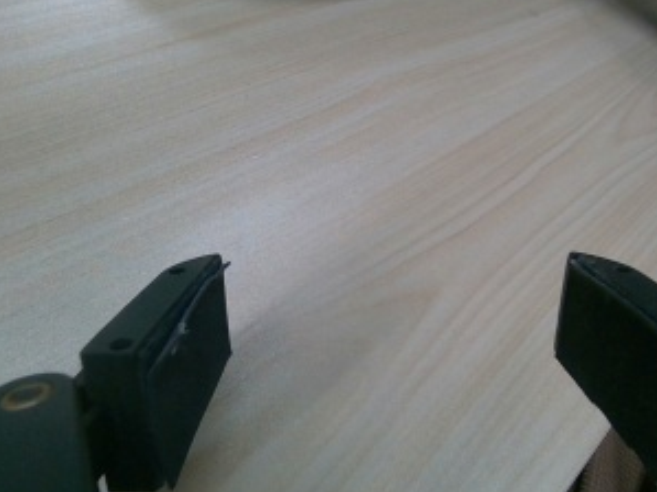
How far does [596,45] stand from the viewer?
25.4 centimetres

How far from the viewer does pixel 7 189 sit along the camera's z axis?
0.427 ft

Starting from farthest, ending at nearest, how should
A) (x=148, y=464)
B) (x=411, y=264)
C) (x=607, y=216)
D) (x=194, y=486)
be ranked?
(x=607, y=216), (x=411, y=264), (x=194, y=486), (x=148, y=464)

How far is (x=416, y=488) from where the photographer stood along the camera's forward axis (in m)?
0.126

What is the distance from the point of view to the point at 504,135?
0.650ft

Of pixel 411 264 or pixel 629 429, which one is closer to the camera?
pixel 629 429

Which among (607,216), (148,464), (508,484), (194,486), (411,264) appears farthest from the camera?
(607,216)

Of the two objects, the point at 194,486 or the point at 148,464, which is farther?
the point at 194,486

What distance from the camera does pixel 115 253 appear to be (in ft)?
0.429

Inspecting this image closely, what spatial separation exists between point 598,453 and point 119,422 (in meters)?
0.149

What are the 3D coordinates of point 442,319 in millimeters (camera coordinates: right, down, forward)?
(37, 24, 151)

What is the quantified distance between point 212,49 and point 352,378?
0.404 ft

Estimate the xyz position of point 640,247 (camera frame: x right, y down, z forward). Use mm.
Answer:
(131, 0, 194)

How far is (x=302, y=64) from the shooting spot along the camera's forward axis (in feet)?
0.593

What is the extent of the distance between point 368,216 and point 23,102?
0.108m

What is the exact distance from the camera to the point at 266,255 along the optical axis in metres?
0.143

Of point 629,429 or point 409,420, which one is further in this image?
point 409,420

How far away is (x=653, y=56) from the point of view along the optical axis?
26.8cm

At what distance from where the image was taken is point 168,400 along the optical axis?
0.071m

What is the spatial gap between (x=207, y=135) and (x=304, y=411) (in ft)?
0.298

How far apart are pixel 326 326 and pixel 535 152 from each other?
124 millimetres

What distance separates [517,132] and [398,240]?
8.5 centimetres

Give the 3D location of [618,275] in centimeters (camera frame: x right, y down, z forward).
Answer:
(5.2, 0.5, 8.3)
